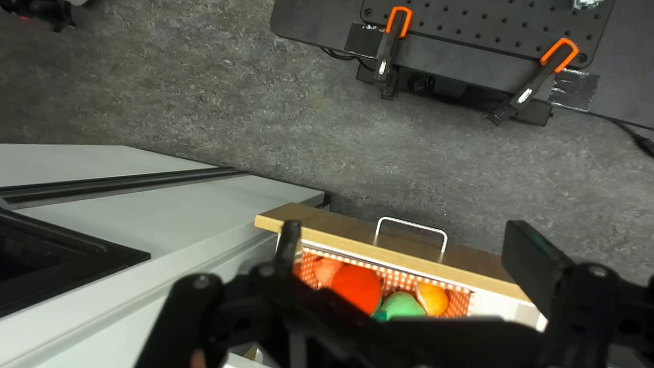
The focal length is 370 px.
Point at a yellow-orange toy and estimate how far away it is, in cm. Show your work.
Position in the image: (433, 298)
Edge pixels: (417, 299), (448, 299)
Size in pixels = 448 - 417 = 31 px
Actual size ≈ 4.8 cm
Distance = focal length · actual size / size in pixels = 370 · 4.8 / 31 = 57.3 cm
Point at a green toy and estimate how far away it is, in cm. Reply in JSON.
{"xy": [401, 306], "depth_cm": 57.3}
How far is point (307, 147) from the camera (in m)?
1.441
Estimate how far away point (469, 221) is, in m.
1.299
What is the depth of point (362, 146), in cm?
138.4
